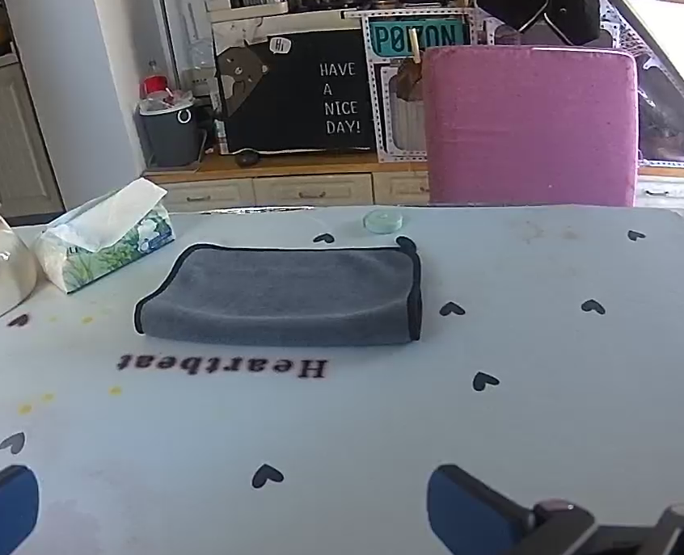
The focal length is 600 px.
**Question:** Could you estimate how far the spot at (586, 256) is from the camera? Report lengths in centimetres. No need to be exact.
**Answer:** Roughly 71 centimetres.

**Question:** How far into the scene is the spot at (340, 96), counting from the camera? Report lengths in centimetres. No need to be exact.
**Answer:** 229 centimetres, roughly.

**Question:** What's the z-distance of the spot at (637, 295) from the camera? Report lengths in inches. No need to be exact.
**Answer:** Looks like 25 inches.

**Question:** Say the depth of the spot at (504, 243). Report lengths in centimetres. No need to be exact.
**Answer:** About 75 centimetres from the camera.

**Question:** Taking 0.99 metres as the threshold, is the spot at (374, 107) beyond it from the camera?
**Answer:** yes

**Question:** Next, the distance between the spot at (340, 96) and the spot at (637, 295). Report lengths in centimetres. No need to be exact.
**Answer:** Around 184 centimetres.

